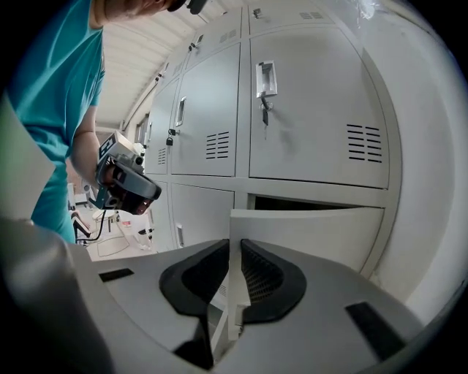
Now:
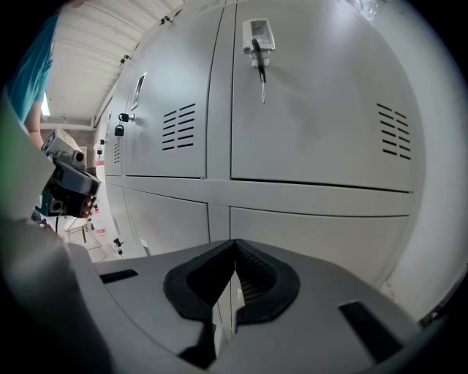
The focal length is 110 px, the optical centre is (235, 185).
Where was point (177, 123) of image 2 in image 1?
[217, 143]
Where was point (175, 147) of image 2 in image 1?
[216, 157]
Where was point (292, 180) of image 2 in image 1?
[283, 178]
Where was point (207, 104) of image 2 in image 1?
[236, 132]
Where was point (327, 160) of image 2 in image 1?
[305, 167]
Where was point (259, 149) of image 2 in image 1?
[265, 161]
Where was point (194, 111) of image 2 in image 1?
[228, 136]
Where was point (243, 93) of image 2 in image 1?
[257, 127]
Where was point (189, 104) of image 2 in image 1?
[225, 132]
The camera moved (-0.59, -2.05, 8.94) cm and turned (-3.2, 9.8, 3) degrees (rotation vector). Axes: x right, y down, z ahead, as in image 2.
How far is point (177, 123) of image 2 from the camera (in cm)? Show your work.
Match in image 1: (217, 143)
Lens distortion: too large to triangulate
Depth by eye ≈ 13.5 cm
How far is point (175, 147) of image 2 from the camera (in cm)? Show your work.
Match in image 1: (216, 157)
Lens distortion: too large to triangulate
Depth by eye ≈ 14.1 cm
